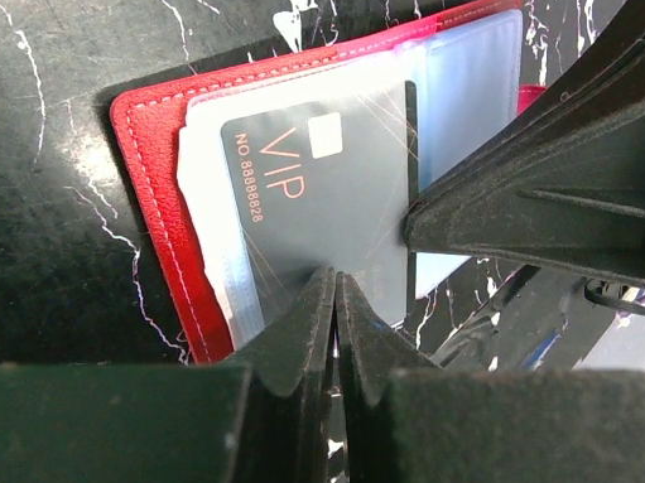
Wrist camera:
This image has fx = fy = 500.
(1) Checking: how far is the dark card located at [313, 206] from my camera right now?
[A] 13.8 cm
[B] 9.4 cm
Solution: [A] 13.8 cm
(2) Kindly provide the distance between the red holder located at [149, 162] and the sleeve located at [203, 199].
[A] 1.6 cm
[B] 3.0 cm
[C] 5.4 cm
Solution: [A] 1.6 cm
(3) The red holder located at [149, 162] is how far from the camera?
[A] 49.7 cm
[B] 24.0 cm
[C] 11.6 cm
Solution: [C] 11.6 cm
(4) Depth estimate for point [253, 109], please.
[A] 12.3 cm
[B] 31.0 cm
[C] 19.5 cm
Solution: [A] 12.3 cm
